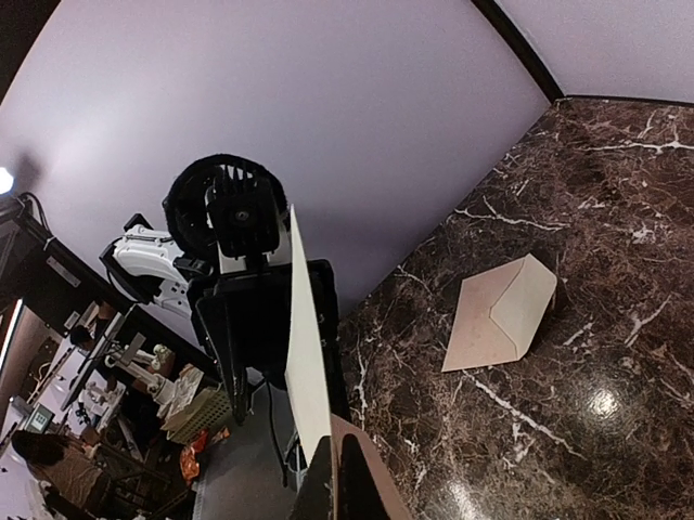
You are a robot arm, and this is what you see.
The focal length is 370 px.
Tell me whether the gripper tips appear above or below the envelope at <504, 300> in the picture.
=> below
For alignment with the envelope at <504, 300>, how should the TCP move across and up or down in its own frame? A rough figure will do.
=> 22 cm right and 16 cm down
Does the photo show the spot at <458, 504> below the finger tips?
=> yes
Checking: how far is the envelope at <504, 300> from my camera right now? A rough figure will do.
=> 45 cm
